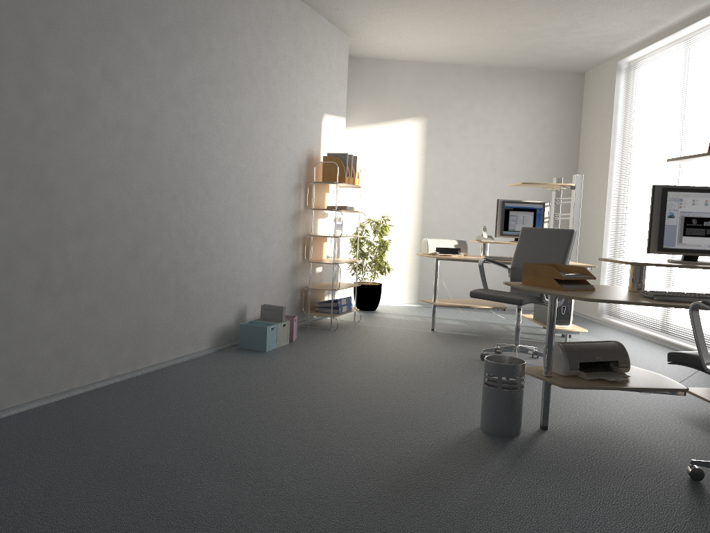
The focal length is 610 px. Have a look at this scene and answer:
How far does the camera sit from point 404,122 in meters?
7.52

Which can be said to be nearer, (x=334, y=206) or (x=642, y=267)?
(x=642, y=267)

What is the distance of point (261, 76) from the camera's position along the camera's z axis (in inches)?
198

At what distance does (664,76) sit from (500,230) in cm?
221

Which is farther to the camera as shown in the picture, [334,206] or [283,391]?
[334,206]

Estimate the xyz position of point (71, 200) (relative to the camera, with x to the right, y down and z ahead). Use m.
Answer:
(-1.54, -0.36, 3.34)

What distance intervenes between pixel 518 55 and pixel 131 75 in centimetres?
480

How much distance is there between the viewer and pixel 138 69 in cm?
374

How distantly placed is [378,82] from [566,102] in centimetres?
237

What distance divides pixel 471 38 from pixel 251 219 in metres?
3.21

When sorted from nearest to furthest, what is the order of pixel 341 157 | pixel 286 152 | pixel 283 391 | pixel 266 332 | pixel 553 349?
pixel 553 349 → pixel 283 391 → pixel 266 332 → pixel 286 152 → pixel 341 157

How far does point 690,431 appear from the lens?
329 centimetres

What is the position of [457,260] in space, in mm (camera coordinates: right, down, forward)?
(982, -56, 5863)

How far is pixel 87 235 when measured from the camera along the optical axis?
346cm

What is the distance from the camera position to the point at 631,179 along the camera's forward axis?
6.57m

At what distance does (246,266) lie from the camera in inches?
198

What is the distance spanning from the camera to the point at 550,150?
7689 mm

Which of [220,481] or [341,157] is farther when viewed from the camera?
[341,157]

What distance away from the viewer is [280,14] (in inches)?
206

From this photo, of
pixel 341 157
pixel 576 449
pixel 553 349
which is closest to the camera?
pixel 576 449

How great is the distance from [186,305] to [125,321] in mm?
594

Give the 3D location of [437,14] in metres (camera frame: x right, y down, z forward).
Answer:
(0.77, -2.36, 5.77)

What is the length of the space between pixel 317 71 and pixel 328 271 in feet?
6.68
